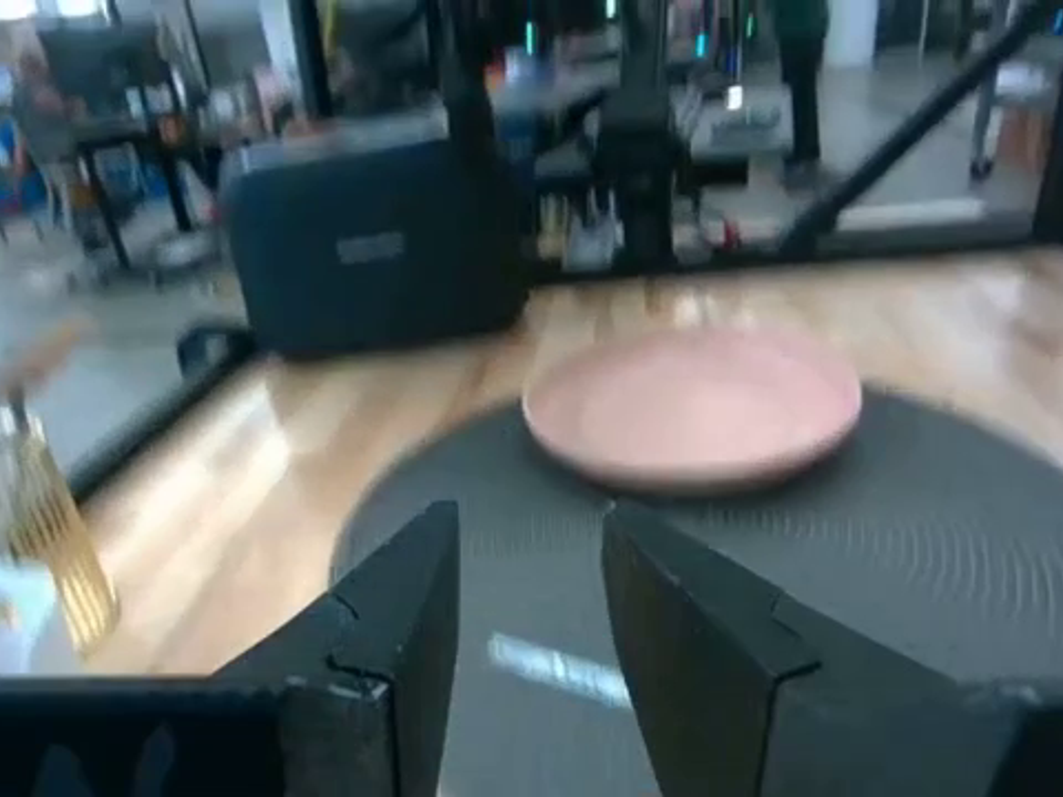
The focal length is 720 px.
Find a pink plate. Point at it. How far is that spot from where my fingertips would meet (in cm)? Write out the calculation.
Where the fingertips would meet: at (533, 531), depth ~ 11.0 cm
Pink plate: at (705, 408), depth ~ 44.8 cm
Forward = object depth - fingertip depth = 44.8 - 11.0 = 33.8 cm
Right of the fingertips ~ 13.9 cm
Down from the fingertips ~ -1.7 cm
Total distance = sqrt(forward**2 + right**2 + down**2) = sqrt(33.8**2 + 13.9**2 + (-1.7)**2) = 36.6 cm
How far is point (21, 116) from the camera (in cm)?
413.2
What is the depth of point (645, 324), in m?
0.607
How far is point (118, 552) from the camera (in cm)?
41.5
